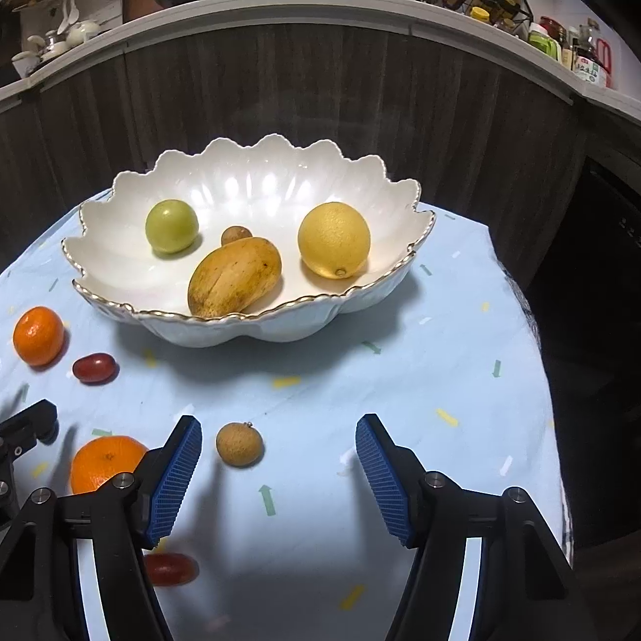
Q: Does the small brown longan have a width larger than 4.1 centimetres?
A: Nope
Q: What's the distance from my viewpoint to the small brown longan? (in centimetres)
A: 14 centimetres
